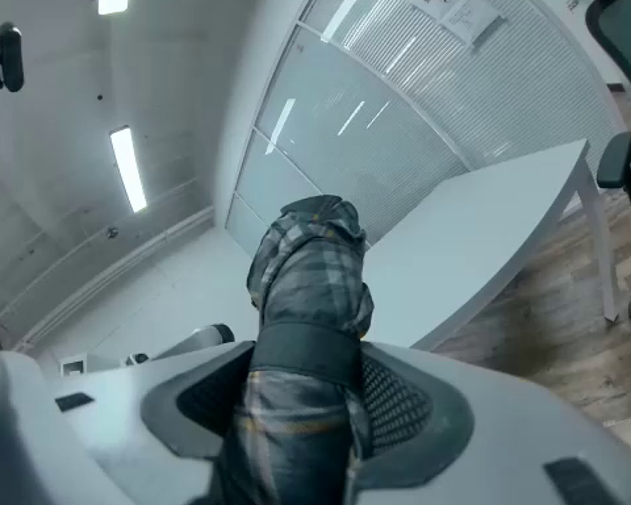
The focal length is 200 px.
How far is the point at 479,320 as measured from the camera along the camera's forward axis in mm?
1038

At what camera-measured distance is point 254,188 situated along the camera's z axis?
90.39 inches

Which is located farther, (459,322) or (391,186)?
(391,186)

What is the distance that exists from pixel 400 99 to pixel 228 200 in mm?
2487

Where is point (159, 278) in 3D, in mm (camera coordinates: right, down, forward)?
(-2383, 431, 2573)

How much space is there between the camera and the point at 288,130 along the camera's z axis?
1602mm

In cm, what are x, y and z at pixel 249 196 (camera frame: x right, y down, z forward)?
(-86.5, -72.2, 243.5)

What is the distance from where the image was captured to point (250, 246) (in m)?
3.123

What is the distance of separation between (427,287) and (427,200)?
80.7 cm

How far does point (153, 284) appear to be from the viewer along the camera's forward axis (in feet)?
8.174

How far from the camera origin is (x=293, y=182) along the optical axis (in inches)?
75.77

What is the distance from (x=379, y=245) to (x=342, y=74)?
1236 millimetres

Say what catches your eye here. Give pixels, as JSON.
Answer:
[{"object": "folded umbrella", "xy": [310, 262]}]

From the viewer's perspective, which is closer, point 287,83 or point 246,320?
point 287,83

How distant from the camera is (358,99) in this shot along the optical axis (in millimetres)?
1165

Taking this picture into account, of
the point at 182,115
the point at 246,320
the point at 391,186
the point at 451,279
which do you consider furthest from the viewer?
the point at 246,320

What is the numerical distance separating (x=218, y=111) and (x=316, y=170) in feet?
4.693

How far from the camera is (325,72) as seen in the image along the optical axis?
114.3cm
